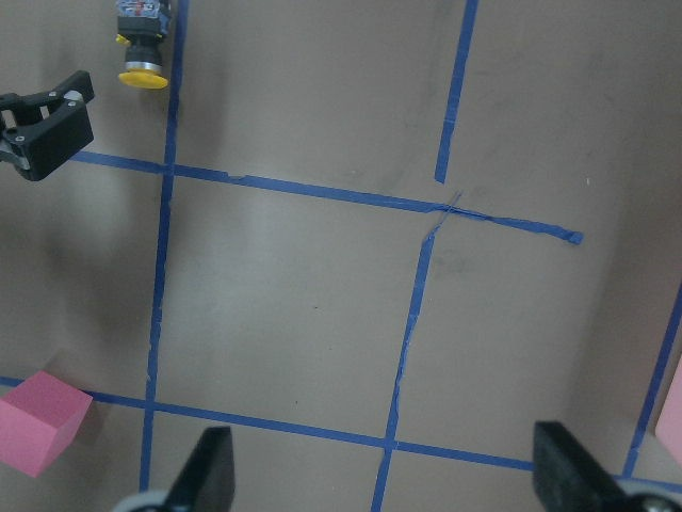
Going 50 centimetres along the direction the fingers point: short of the pink cube @ (44, 411) still? Write 1 for yes and 0 for no.
Answer: 0
Is the pink cube @ (44, 411) leftwards compared to the claw? Write 1 for yes and 0 for no.
Answer: 1
